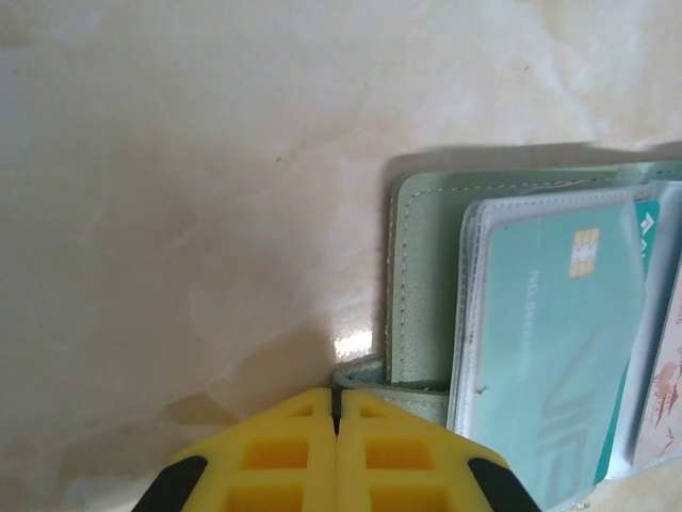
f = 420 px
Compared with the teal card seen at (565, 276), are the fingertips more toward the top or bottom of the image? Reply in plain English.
The fingertips are closer to the bottom edge than the teal card seen at (565, 276).
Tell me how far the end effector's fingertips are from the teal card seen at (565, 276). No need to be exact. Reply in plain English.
Straight-line range from the fingertips to the teal card seen at (565, 276): 6cm.
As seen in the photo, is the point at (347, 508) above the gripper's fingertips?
No.
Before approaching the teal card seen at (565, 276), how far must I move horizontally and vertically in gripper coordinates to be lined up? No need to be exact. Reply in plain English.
The sideways and vertical offset from the gripper's axis to the teal card seen at (565, 276) is 5cm to the right and 3cm up.
